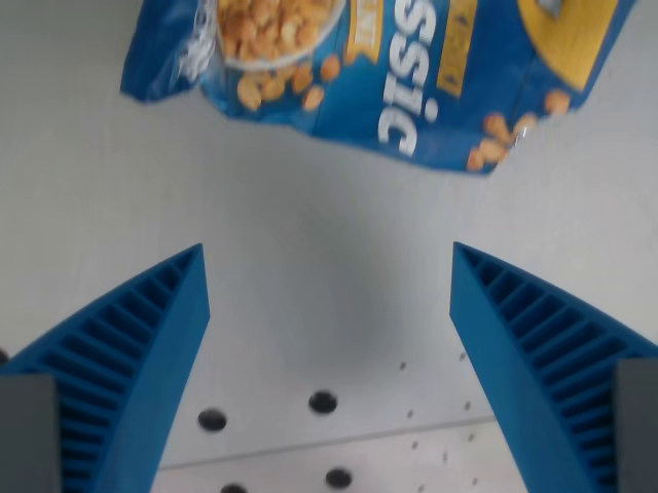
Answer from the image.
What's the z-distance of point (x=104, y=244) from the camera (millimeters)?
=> 341 millimeters
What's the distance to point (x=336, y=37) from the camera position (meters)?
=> 0.291 meters
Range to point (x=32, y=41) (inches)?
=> 11.7 inches
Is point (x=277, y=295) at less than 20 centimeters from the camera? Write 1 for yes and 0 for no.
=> 0
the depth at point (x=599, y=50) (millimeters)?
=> 266 millimeters
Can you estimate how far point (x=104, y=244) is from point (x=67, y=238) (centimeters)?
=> 1.9 centimeters
